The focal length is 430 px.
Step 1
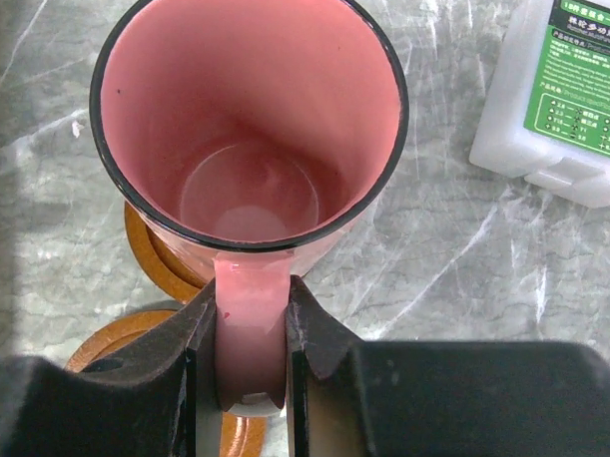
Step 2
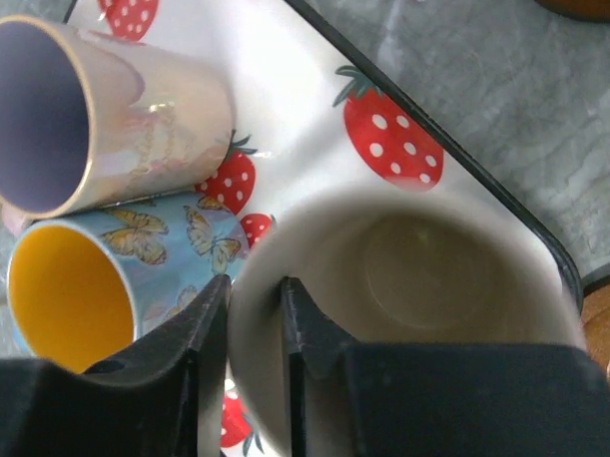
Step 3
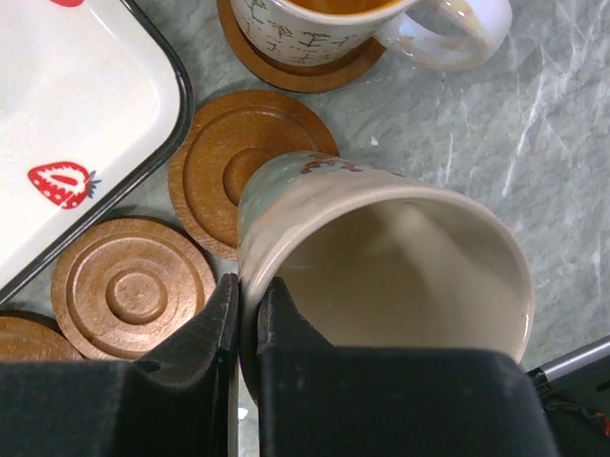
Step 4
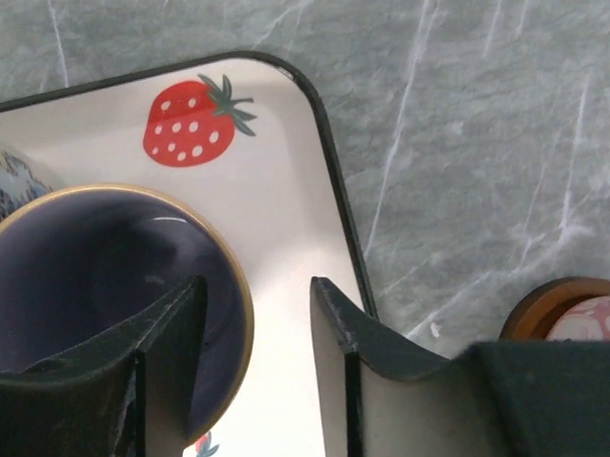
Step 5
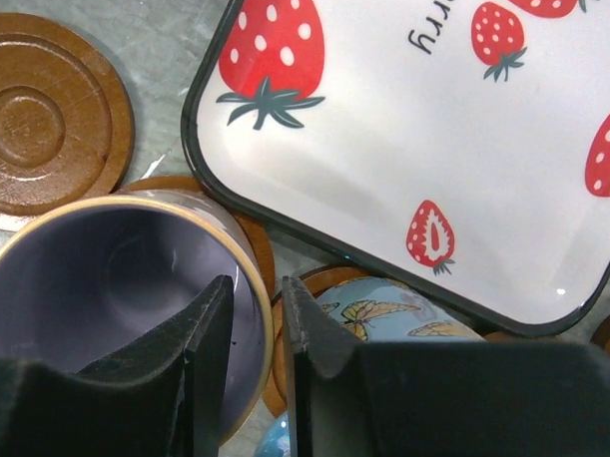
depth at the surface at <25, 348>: 5.3 inches.
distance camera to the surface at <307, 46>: 9.3 inches.
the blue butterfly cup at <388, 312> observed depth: 7.3 inches.
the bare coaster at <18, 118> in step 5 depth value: 8.3 inches.
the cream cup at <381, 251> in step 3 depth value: 7.7 inches.
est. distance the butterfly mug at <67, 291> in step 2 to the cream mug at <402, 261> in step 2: 7.2 inches.
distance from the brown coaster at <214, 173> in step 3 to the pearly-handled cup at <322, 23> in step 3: 5.6 inches.
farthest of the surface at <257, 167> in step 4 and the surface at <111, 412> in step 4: The surface at <257, 167> in step 4.
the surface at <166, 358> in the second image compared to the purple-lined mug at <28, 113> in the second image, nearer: The surface at <166, 358> in the second image.
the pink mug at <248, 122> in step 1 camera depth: 6.9 inches.
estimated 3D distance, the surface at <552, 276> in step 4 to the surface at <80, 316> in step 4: 10.7 inches.
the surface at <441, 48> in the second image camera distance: 8.9 inches.
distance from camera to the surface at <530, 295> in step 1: 10.3 inches.
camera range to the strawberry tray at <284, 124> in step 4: 9.6 inches.
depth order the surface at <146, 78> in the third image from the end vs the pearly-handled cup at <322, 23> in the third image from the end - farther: The surface at <146, 78> in the third image from the end.
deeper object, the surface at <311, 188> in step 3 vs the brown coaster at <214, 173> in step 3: The brown coaster at <214, 173> in step 3.
